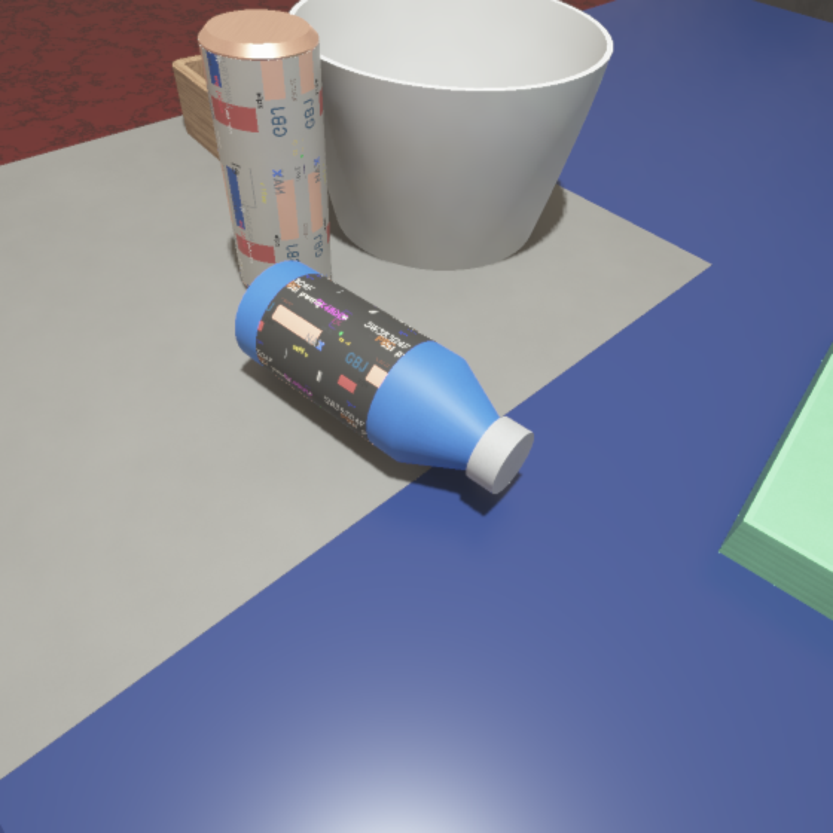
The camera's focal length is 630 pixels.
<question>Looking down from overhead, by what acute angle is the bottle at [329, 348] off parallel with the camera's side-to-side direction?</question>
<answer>approximately 40°</answer>
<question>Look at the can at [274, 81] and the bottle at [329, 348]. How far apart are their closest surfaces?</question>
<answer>approximately 24mm</answer>
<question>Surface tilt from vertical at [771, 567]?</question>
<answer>approximately 0°</answer>
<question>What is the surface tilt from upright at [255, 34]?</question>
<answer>approximately 90°</answer>
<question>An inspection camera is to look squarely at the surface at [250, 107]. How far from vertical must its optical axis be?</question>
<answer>approximately 90°</answer>
